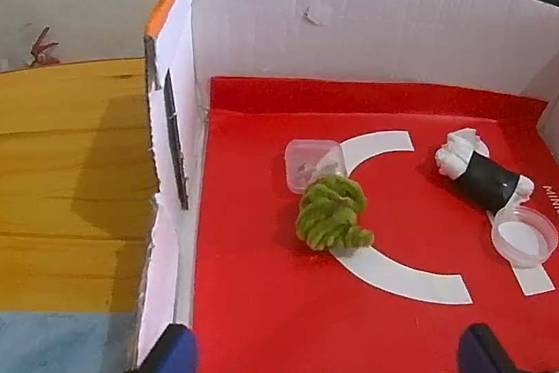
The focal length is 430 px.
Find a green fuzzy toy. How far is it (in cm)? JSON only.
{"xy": [332, 216], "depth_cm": 20.1}
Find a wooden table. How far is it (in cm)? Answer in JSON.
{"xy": [0, 168], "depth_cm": 23.5}
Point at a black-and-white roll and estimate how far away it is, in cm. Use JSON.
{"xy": [478, 172], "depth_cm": 24.9}
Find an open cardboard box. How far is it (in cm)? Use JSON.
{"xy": [381, 14], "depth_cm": 24.6}
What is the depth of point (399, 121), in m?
0.296
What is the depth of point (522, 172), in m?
0.281
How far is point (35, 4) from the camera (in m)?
0.925
